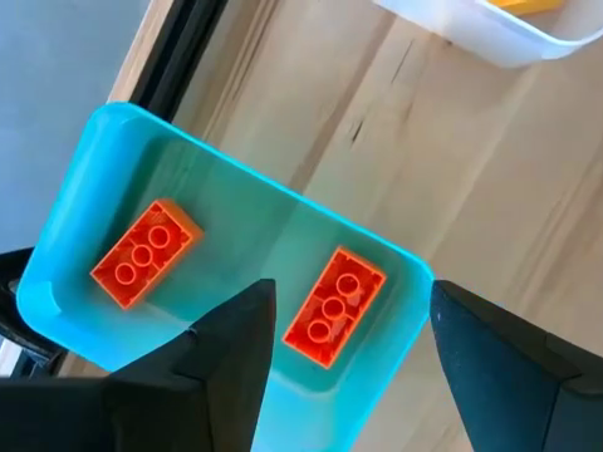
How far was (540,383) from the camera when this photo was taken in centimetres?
6.0

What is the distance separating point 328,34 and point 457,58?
3.01 inches

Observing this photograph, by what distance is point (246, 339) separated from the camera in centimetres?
7.8

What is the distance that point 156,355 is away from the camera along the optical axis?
0.066 meters

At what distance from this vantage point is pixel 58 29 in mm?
269

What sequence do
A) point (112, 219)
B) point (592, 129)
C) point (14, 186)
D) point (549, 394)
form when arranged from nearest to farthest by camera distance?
point (549, 394) < point (592, 129) < point (112, 219) < point (14, 186)

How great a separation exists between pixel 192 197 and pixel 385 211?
0.396 ft

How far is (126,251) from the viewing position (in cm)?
25.5

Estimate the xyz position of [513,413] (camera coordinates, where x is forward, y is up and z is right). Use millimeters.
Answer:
(67, -32, 36)

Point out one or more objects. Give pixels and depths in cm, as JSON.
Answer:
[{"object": "teal bin", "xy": [94, 251], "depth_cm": 25.8}]

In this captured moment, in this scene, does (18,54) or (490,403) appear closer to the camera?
(490,403)

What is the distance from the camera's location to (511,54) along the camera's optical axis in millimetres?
199

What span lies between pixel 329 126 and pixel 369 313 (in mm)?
117

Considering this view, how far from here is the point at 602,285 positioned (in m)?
0.226

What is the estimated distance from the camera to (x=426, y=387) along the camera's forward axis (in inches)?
9.81

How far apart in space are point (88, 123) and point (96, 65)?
0.092 m

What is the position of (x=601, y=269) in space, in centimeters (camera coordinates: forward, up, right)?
(22.6, -2.5, 17.4)

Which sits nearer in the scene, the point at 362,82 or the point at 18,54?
the point at 362,82
